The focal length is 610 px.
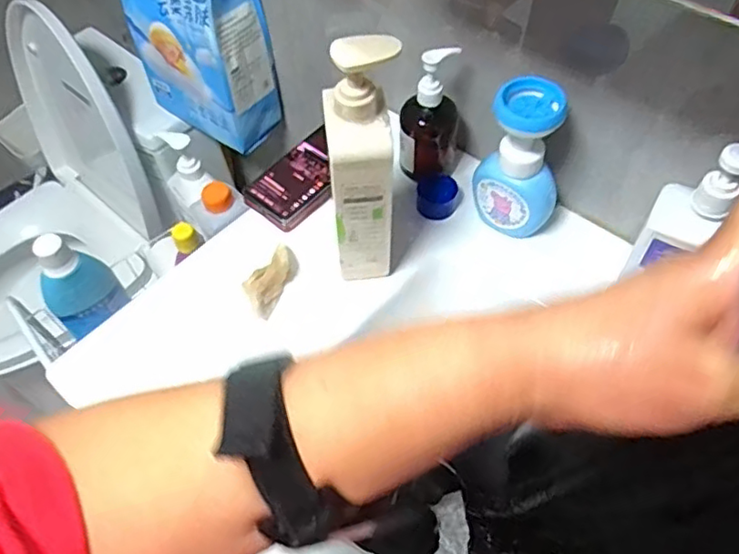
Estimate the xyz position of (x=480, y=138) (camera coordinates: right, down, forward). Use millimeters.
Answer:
(127, -159, 702)

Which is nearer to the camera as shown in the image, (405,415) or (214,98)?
(405,415)

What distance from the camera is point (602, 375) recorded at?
0.21m

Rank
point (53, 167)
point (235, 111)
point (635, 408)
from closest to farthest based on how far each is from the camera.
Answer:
point (635, 408) → point (235, 111) → point (53, 167)

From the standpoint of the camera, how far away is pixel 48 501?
0.724ft

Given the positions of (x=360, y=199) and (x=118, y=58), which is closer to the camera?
(x=360, y=199)

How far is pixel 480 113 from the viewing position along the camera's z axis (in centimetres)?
68.9

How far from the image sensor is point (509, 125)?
0.58 metres

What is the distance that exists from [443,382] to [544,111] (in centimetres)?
42.3

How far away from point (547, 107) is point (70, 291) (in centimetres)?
65.8

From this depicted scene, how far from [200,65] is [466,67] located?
1.353 ft

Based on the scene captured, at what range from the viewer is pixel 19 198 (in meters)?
1.35

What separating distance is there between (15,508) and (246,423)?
0.272 ft

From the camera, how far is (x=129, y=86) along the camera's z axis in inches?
42.93

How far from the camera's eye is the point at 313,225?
72.8 centimetres

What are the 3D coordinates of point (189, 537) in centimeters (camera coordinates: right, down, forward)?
(-6.9, 9.9, 23.4)

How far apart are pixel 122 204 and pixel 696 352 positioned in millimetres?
1330

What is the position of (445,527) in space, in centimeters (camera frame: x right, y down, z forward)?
(7.7, 25.4, 62.3)

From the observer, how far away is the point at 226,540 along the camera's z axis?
23.9 centimetres

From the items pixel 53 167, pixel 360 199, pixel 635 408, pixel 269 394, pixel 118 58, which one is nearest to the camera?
pixel 635 408

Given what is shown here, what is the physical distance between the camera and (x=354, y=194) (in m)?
0.55

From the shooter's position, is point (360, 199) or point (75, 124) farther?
point (75, 124)

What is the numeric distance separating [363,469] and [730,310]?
142mm
